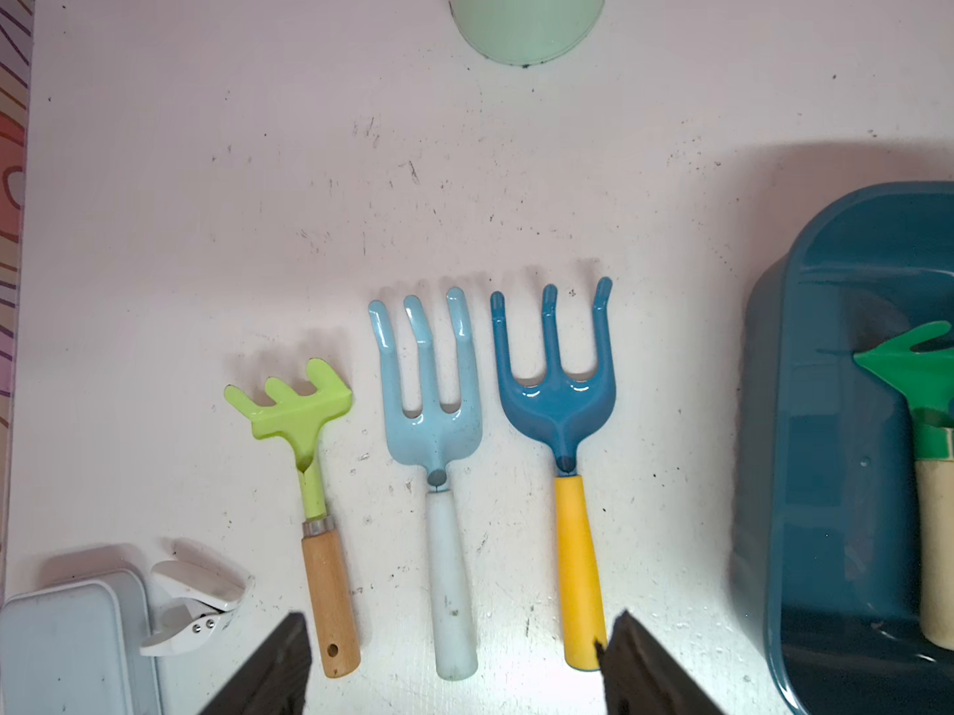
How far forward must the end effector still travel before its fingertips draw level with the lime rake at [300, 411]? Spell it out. nineteen centimetres
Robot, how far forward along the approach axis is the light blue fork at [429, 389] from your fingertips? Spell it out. nineteen centimetres
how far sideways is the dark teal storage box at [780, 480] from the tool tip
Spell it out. right fifteen centimetres
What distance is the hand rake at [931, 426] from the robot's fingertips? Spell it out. thirty centimetres
